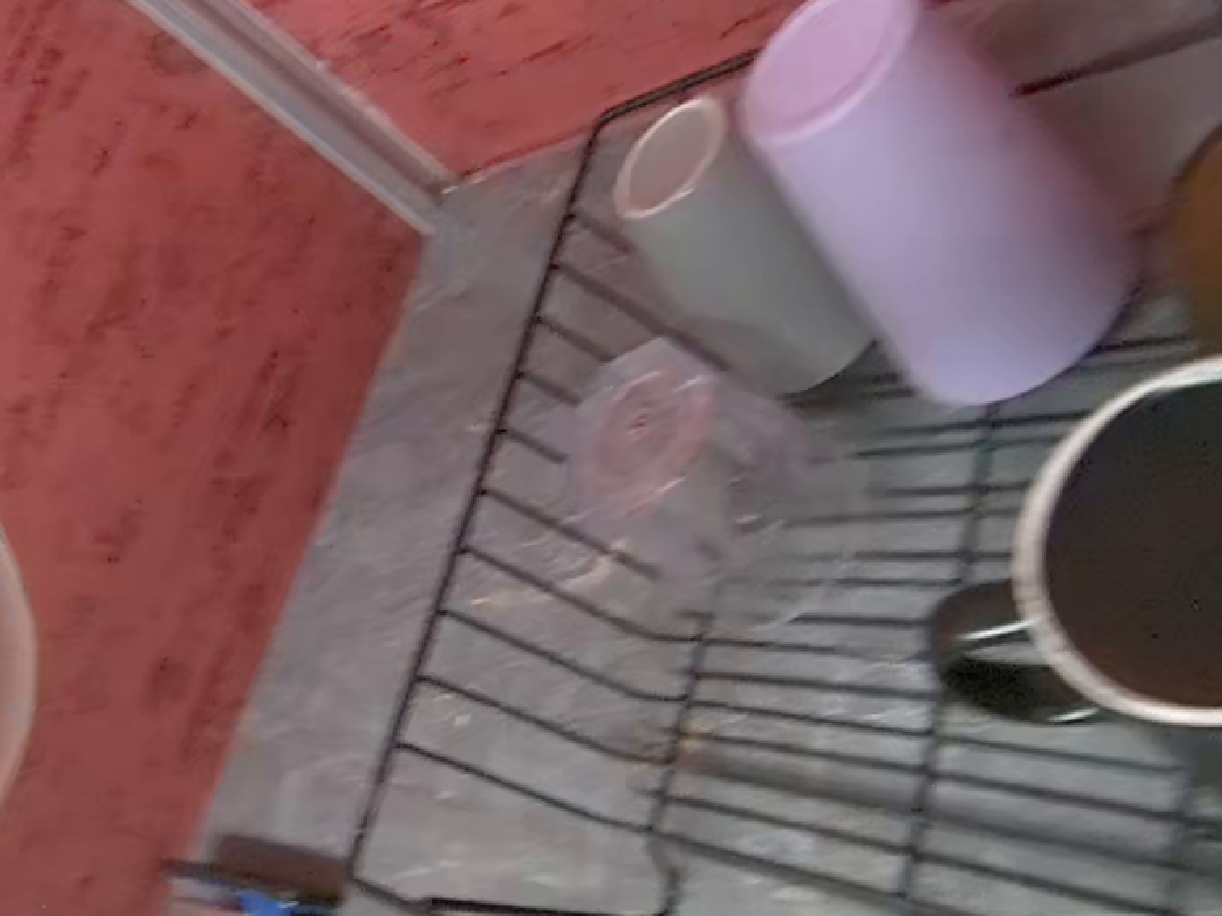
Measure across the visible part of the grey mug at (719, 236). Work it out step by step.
Actual size ~ 12.1 cm
Edge pixels: (653, 123), (808, 388)
Size in pixels = sqrt((808 - 653)**2 + (388 - 123)**2) = 307 px
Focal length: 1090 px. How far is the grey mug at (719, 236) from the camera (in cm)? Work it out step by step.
Depth = focal length * actual size / size in pixels = 1090 * 12.1 / 307 = 43.0 cm
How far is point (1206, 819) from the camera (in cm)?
31.5
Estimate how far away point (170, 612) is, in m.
0.798
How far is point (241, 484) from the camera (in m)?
0.830
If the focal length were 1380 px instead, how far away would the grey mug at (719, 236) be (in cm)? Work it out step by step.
Depth = focal length * actual size / size in pixels = 1380 * 12.1 / 307 = 54.4 cm
